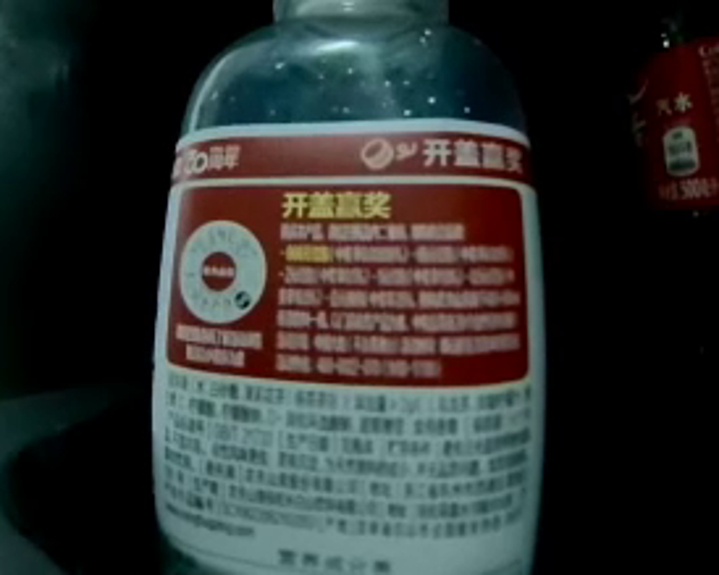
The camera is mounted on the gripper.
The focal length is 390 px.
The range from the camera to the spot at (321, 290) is 0.077 metres.
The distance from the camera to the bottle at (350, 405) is 0.075 metres.
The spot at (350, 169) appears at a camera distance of 0.076 metres.
